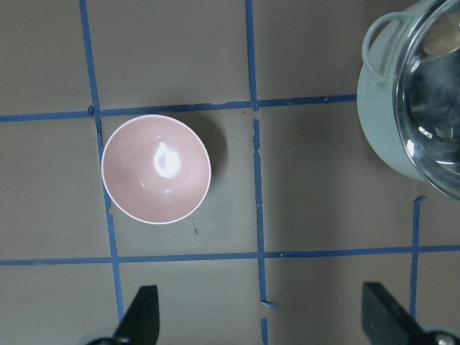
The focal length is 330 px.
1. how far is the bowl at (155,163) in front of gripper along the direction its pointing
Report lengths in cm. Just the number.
35.4
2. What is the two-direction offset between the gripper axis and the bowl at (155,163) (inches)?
left 5.1 / up 1.4
